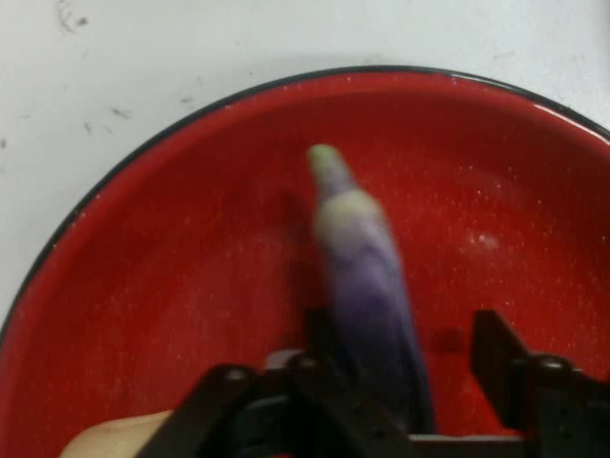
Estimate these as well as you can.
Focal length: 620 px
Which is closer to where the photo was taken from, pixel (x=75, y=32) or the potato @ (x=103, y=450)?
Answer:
the potato @ (x=103, y=450)
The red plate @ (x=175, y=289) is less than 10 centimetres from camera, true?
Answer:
Nope
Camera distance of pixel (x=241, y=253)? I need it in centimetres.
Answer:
Maybe 22.7 centimetres.
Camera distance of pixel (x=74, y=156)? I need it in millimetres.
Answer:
239 millimetres from the camera.
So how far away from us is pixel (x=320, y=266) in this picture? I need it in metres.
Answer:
Approximately 0.224 metres.
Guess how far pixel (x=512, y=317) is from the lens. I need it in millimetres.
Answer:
The depth is 220 millimetres.
